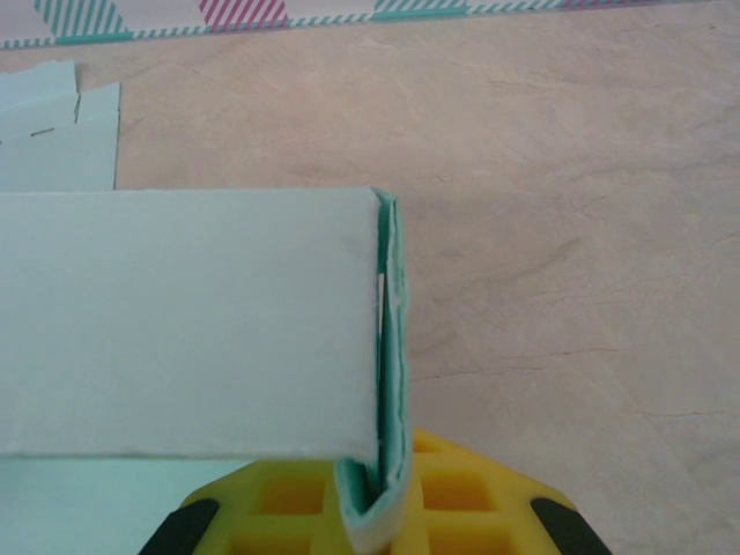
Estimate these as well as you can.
From the camera's point of view, is the spot at x=104, y=413 more than 12 cm away?
no
Would the spot at x=293, y=289 be more than 15 cm from the camera in this shot?
no
Checking: how far is the spot at x=293, y=289 from the spot at x=688, y=112 in cm? Leave out the unit.
35.5
is the camera less than 9 cm away from the spot at x=702, y=535
no
dist the spot at x=318, y=155 to the spot at x=104, y=413 in cm? Leave out the unit.
28.9
Report the depth value at the spot at x=413, y=227. (Unit: cm) Leave out the unit.
28.7
